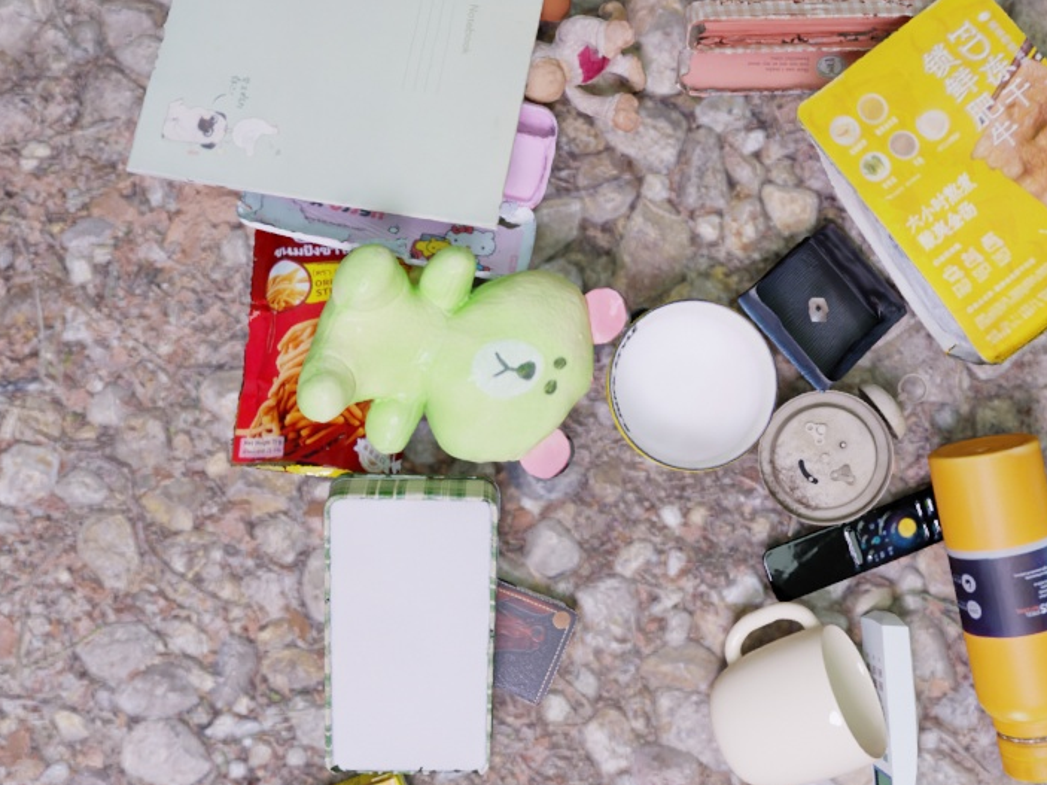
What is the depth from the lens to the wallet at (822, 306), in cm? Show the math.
Opposite edges: (777, 350), (870, 263)
Real span across the view ~ 8.9 cm
Span in pixels = sqrt((870 - 777)**2 + (350 - 263)**2) = 127 px
Focal length ~ 1370 px
Depth = focal length * real span / span in pixels = 1370 * 8.9 / 127 = 96.0 cm
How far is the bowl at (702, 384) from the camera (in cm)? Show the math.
Opposite edges: (607, 382), (777, 382)
Real span across the view ~ 11.9 cm
Span in pixels = 777 - 607 = 170 px
Depth = focal length * real span / span in pixels = 1370 * 11.9 / 170 = 95.9 cm
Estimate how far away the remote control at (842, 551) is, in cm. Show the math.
Opposite edges: (767, 580), (937, 512)
Real span across the view ~ 13.1 cm
Span in pixels = sqrt((937 - 767)**2 + (580 - 512)**2) = 183 px
Depth = focal length * real span / span in pixels = 1370 * 13.1 / 183 = 98.1 cm
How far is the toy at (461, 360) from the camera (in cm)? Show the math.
Opposite edges: (318, 320), (587, 393)
Real span across the view ~ 18.2 cm
Span in pixels = sqrt((587 - 318)**2 + (393 - 320)**2) = 279 px
Depth = focal length * real span / span in pixels = 1370 * 18.2 / 279 = 89.4 cm
